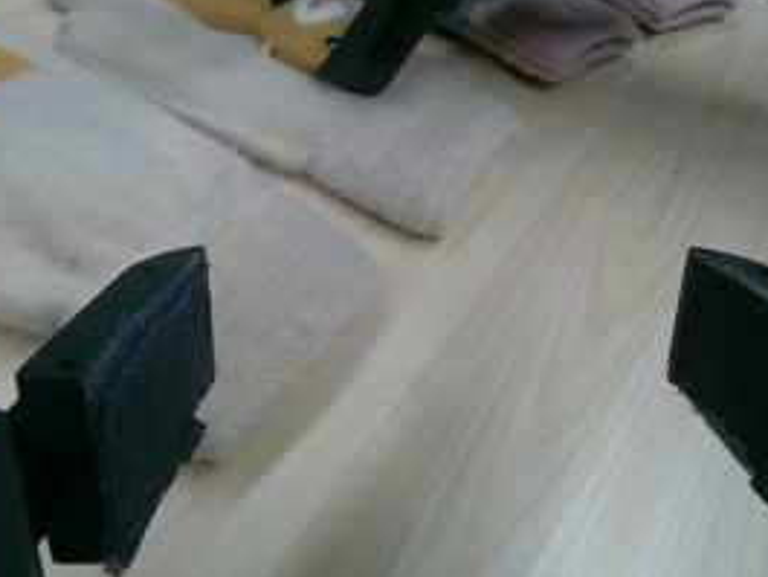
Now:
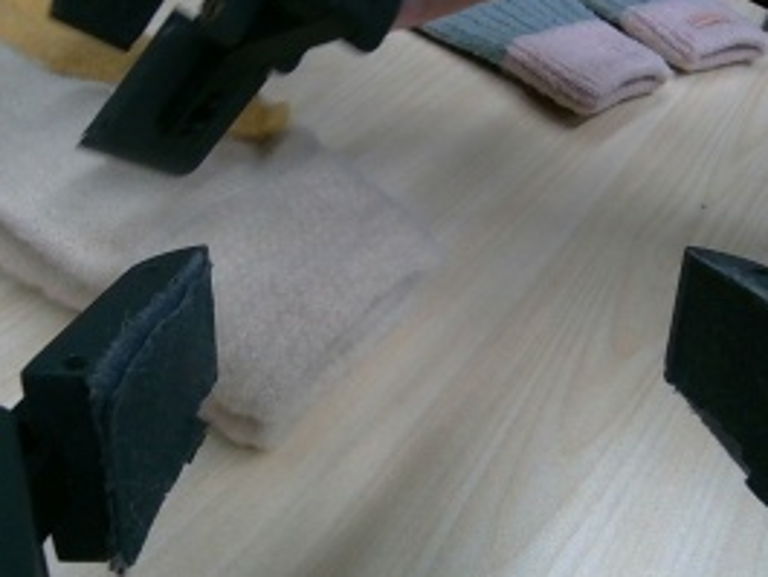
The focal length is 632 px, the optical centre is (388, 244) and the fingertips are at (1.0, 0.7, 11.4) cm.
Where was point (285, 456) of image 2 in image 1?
[245, 467]
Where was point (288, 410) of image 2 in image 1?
[249, 417]
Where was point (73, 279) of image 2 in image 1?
[2, 295]
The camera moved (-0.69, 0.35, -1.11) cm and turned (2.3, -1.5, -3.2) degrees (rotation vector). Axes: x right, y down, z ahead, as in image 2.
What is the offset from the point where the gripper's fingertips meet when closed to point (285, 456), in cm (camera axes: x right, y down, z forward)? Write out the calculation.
In image 1: (245, 467)
Lens distortion: small
With the camera's turn undone = (245, 467) rotated by (-2.3, 1.5, 3.2) degrees = (247, 487)
Parallax in x = 247 − 285 = -38 px
Pixels from centre = 247 − 388 = -141 px
Depth = (focal length × move right − pixels from centre × move ahead) ÷ parallax = (632 × (-0.69) − (-141) × (-1.11)) ÷ (-38) = (-436.08 − 156.51) ÷ (-38) = -592.59 ÷ (-38) = 15.6 cm
Right of the camera = (x − centre x) × depth ÷ focal length = (285 − 388) × 15.6 ÷ 632 = -2.5 cm
Down from the camera = (y − centre y) × depth ÷ focal length = (456 − 244) × 15.6 ÷ 632 = 5.2 cm
Offset = (right, down, depth) − fingertips = (-2.5, 5.2, 15.6) − (1.0, 0.7, 11.4) = (-3.5, 4.5, 4.2) cm
Is that point where the fingertips would close? no
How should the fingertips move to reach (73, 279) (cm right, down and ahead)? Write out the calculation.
In image 1: (2, 295)
Lens distortion: small
With the camera's turn undone = (2, 295) rotated by (-2.3, 1.5, 3.2) degrees = (20, 299)
Parallax in x = 20 − 73 = -53 px
Pixels from centre = 20 − 388 = -368 px
Depth = (focal length × move right − pixels from centre × move ahead) ÷ parallax = (632 × (-0.69) − (-368) × (-1.11)) ÷ (-53) = (-436.08 − 408.48) ÷ (-53) = -844.56 ÷ (-53) = 15.9 cm
Right of the camera = (x − centre x) × depth ÷ focal length = (73 − 388) × 15.9 ÷ 632 = -7.9 cm
Down from the camera = (y − centre y) × depth ÷ focal length = (279 − 244) × 15.9 ÷ 632 = 0.9 cm
Offset = (right, down, depth) − fingertips = (-7.9, 0.9, 15.9) − (1.0, 0.7, 11.4) = (-8.9, 0.2, 4.5) cm
Is that point where the fingertips would close? no
